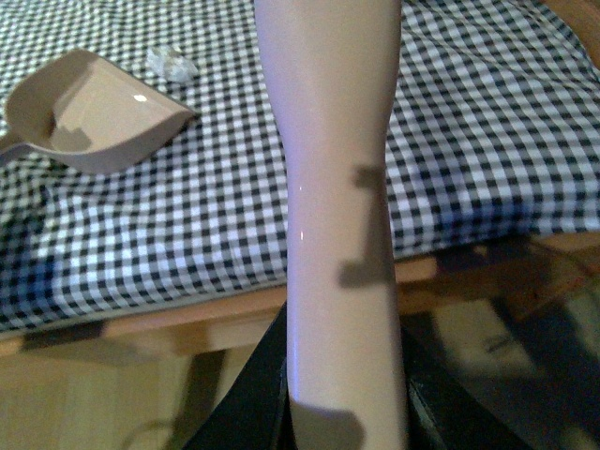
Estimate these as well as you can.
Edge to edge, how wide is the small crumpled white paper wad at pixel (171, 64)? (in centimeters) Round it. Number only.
4
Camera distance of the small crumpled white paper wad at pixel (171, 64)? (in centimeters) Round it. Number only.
52
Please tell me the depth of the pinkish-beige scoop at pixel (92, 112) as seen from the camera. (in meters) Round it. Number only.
0.53
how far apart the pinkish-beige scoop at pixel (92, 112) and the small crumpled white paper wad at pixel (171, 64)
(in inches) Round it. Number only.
5
